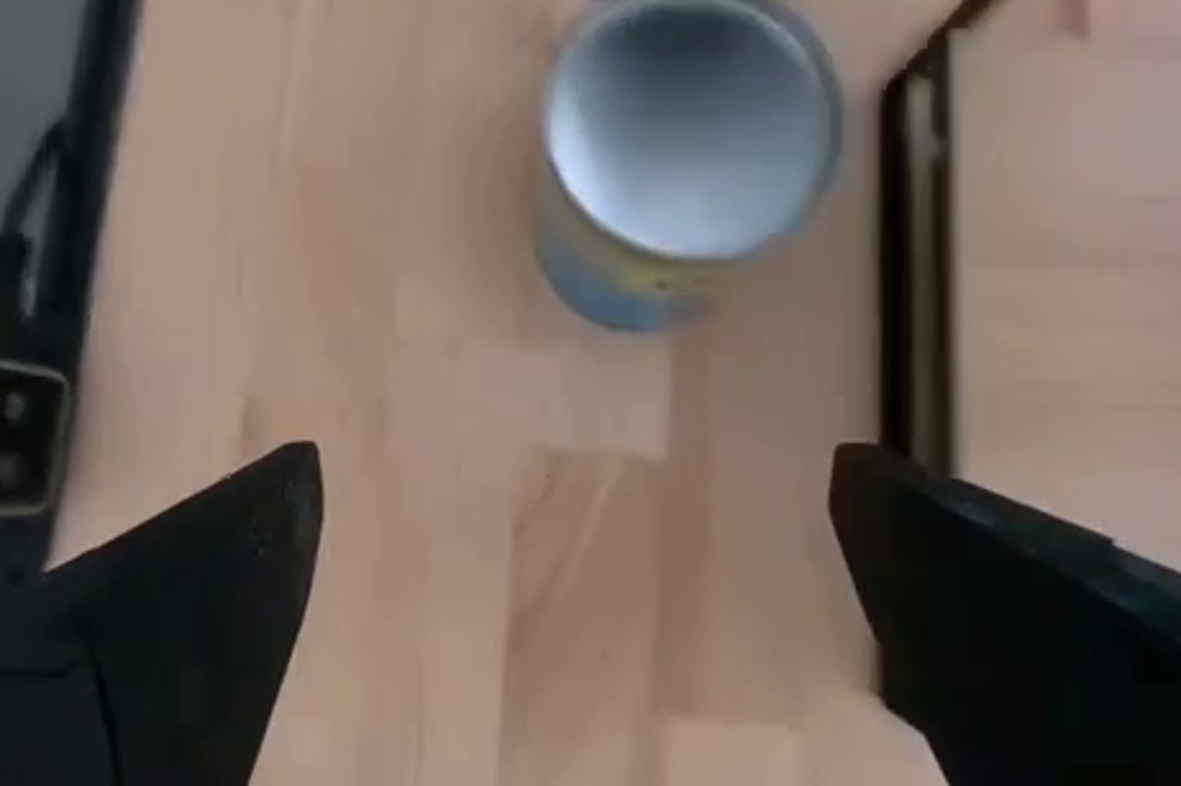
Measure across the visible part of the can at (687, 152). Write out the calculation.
Physical size: about 6.1 cm
Endpoints: (541, 152), (841, 152)
Size in pixels = 841 - 541 = 300 px
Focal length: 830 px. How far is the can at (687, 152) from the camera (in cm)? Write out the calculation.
Distance = focal length * physical size / size in pixels = 830 * 6.1 / 300 = 16.9 cm
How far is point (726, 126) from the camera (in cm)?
16.7
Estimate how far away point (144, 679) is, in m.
0.064
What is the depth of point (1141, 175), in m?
0.229
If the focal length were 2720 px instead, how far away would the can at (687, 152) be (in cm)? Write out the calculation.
Distance = focal length * physical size / size in pixels = 2720 * 6.1 / 300 = 55.3 cm
